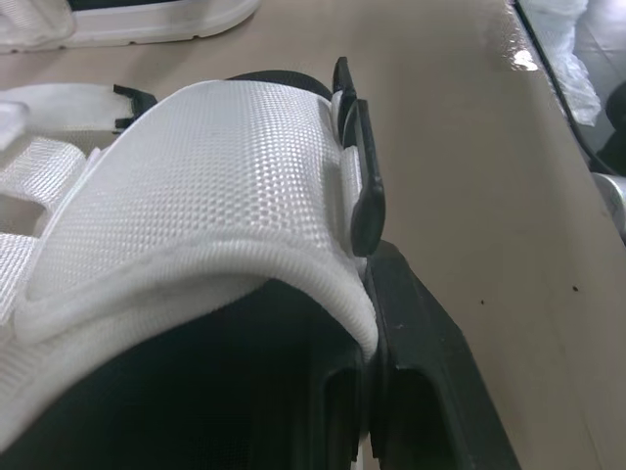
Prompt: If you stretched a string from the spot at pixel column 536, row 418 straight to the spot at pixel column 52, row 158, how long would it be?
Response: My estimate is 6.3 inches.

Prompt: How far is the spot at pixel column 357, row 54 beyond the spot at pixel column 226, row 149 as seen from the camera?
Response: Something like 6.9 inches.

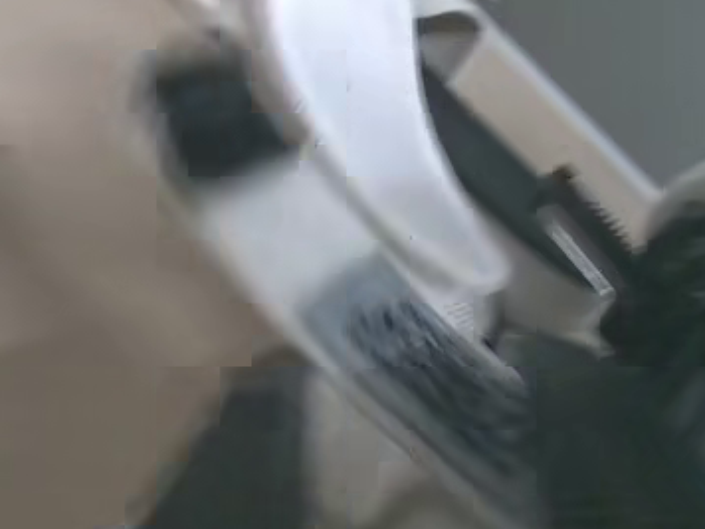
Prompt: If you stretched a string from the spot at pixel column 395, row 20 straight to the spot at pixel column 458, row 290, how long would it be?
Response: My estimate is 2.4 inches.

Prompt: How far is the spot at pixel column 133, row 355 beyond the spot at pixel column 476, row 250 as seen from the camera?
Response: Something like 1.0 inches.

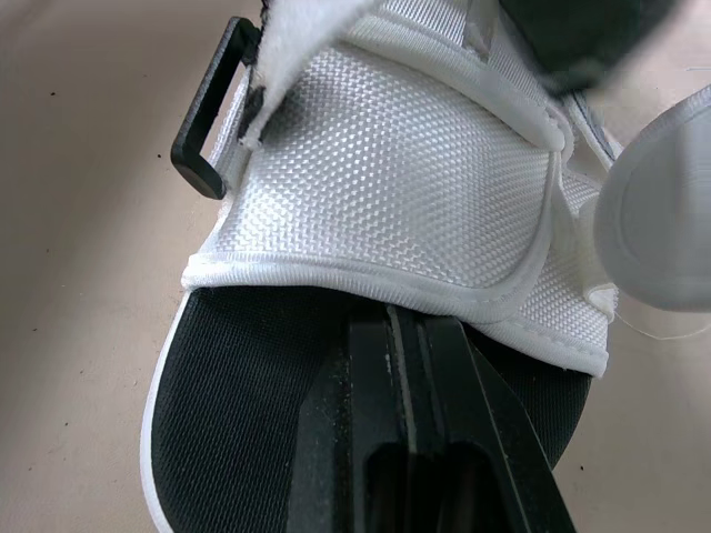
Prompt: If you stretched a string from the spot at pixel column 369, row 90 straight to the spot at pixel column 644, row 213, how long would it be?
Response: My estimate is 2.3 inches.

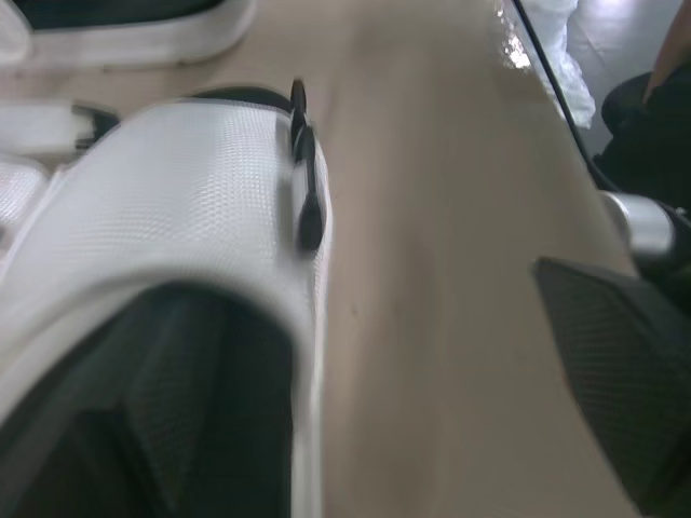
Prompt: If you stretched a string from the spot at pixel column 341, row 69 straight to the spot at pixel column 109, row 318, how long would it be?
Response: My estimate is 9.1 inches.

